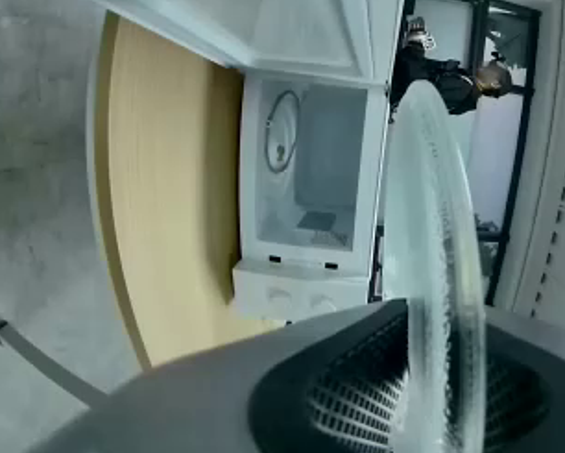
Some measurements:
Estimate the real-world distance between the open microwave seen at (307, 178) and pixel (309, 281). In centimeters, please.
Around 33.6 centimeters
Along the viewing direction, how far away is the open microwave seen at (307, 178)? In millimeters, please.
Around 754 millimeters
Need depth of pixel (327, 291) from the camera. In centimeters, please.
Around 50.0 centimeters
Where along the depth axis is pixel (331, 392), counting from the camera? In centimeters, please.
Around 7.7 centimeters
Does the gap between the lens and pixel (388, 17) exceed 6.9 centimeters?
Yes
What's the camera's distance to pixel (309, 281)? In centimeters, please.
Around 50.4 centimeters
